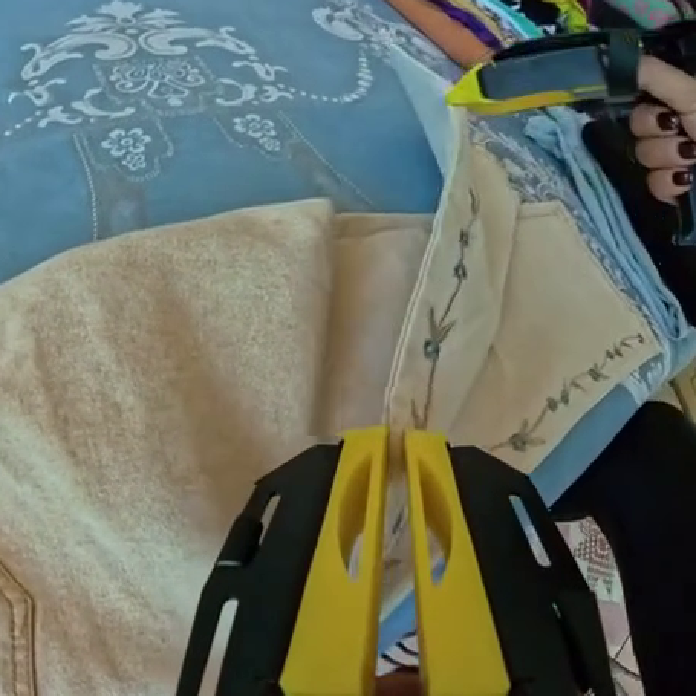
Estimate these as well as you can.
(1) Compare the depth of pixel <626, 528> and pixel <156, 681>; which is closer to the camera?
Solution: pixel <156, 681>
(2) quick q: pixel <176, 620> farther from cam than pixel <632, 257>? (Y/N)
Solution: N
(3) Estimate depth: pixel <256, 240>. (Unit: mm)
Solution: roughly 267 millimetres
(4) Is pixel <71, 663> nearer to the camera than pixel <681, 421>, or the other way round?
Solution: pixel <71, 663>
(5) Quick check: how far is pixel <176, 620> from pixel <71, 663> (mm)?
Solution: roughly 65 millimetres
